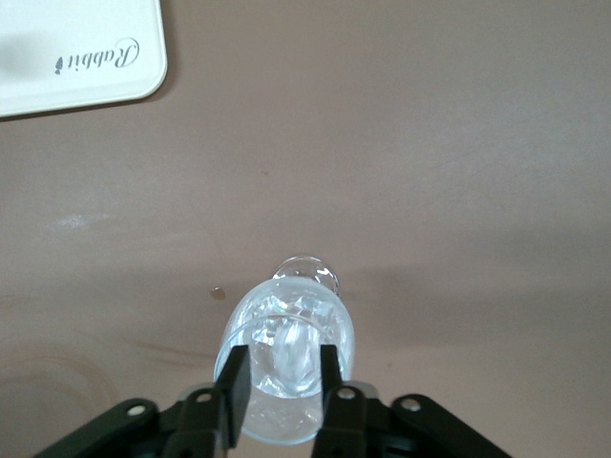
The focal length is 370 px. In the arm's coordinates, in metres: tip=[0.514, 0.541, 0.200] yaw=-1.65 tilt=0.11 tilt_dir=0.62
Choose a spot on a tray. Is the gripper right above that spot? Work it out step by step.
Tray: pixel (57, 57)
Spot straight below the gripper: (287, 353)
Gap right in the image ≈ -0.251 m
Gap up in the image ≈ 0.229 m
Image right, in the arm's axes = (cos(yaw), sin(yaw)) = (cos(-1.65), sin(-1.65)) = (-0.079, -0.997)
Image up, in the arm's axes = (-sin(yaw), cos(yaw)) = (0.997, -0.079)
Move = gap right × image right + gap up × image up = -0.251 × (-0.079, -0.997) + 0.229 × (0.997, -0.079) = (0.248, 0.232) m
Target = tip + move = (0.514, 0.541) + (0.248, 0.232) = (0.762, 0.773) m
Distance to move = √(0.248² + 0.232²) = 0.340 m
Lined up (within 0.02 m)? 0.340 ≥ 0.02, so no
